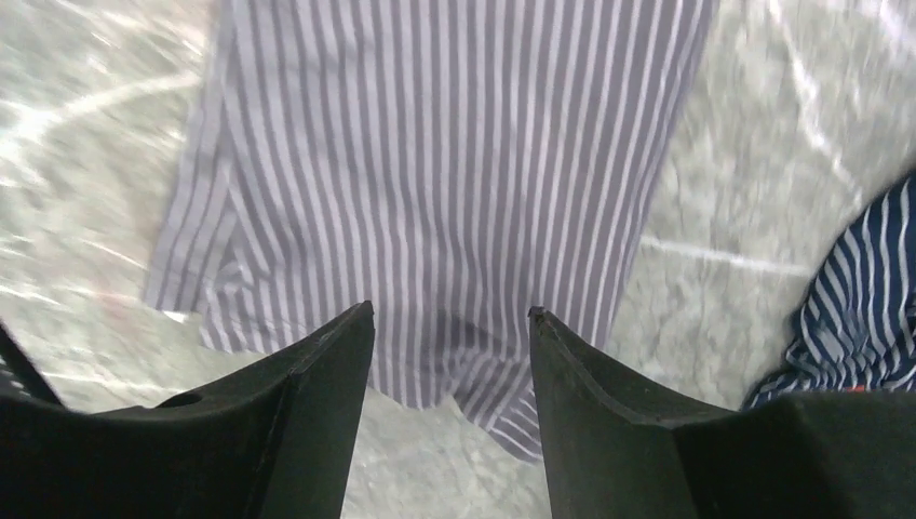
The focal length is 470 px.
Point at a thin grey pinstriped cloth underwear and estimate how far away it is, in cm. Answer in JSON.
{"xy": [421, 159], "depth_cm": 18.4}
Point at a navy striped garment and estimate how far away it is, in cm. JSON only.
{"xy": [853, 321], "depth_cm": 22.2}
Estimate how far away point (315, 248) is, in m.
0.199
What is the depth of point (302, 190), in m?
0.187
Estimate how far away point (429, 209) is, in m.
0.195
